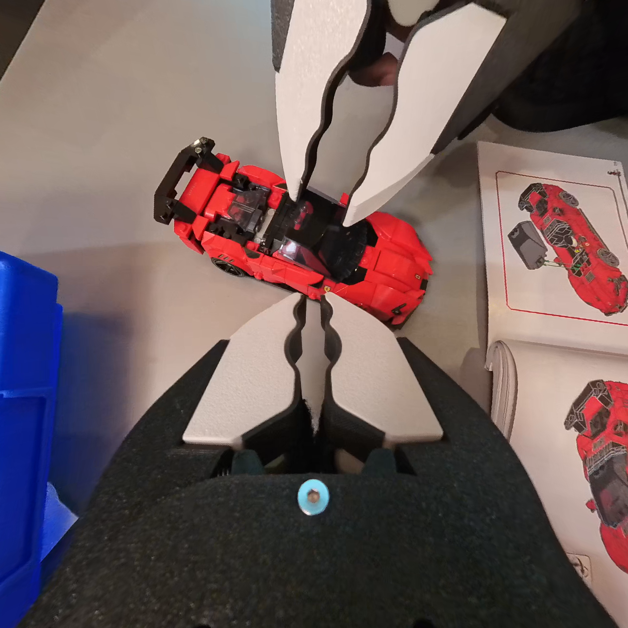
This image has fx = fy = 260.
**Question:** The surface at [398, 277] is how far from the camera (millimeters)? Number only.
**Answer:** 167

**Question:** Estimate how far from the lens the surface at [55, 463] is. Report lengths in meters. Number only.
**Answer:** 0.157

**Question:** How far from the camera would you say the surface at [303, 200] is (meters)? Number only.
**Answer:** 0.156

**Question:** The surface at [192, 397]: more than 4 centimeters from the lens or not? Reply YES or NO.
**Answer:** YES.

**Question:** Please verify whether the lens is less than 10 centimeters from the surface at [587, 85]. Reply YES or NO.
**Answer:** NO.

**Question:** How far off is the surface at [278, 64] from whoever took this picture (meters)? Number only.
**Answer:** 0.110

